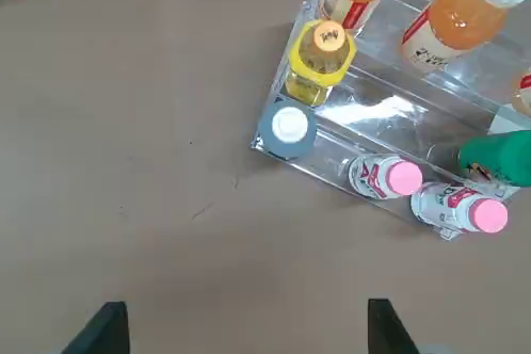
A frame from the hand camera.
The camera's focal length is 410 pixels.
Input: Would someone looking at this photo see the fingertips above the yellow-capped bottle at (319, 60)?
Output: no
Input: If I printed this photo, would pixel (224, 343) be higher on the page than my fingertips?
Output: no
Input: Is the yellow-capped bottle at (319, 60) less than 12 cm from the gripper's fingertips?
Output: no
